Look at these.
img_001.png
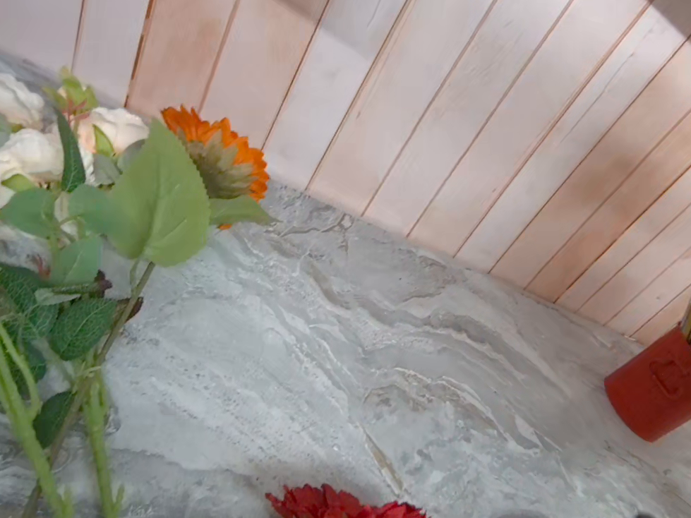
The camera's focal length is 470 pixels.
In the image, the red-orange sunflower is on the left.
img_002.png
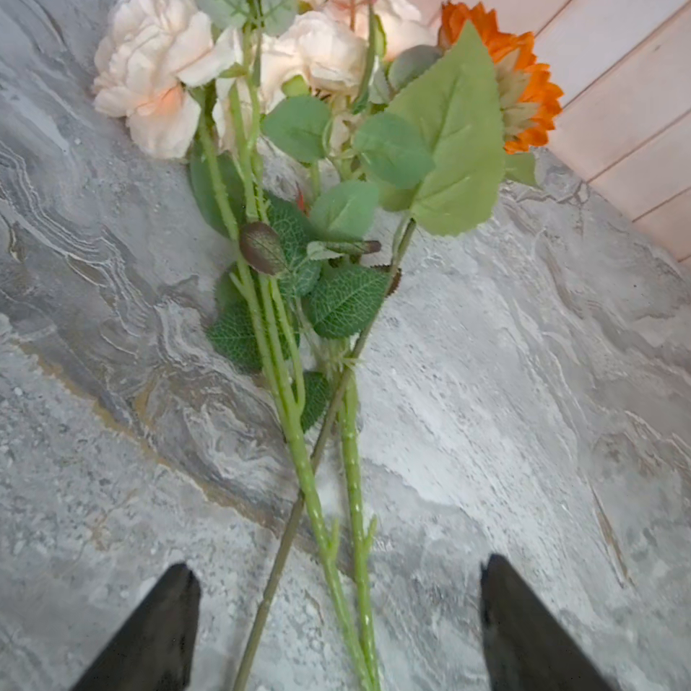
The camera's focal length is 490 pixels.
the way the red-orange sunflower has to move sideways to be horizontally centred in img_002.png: left.
